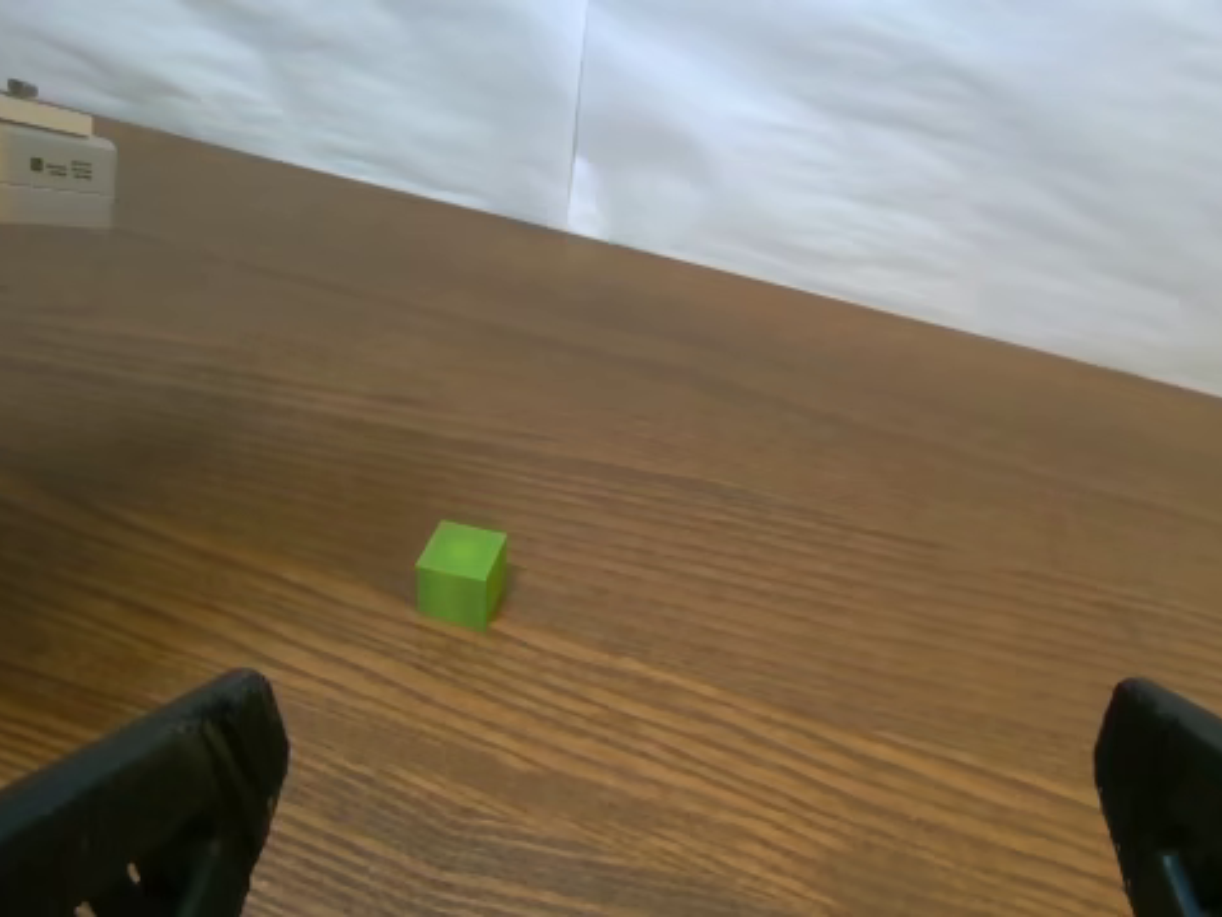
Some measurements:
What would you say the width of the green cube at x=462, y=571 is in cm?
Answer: 3.3
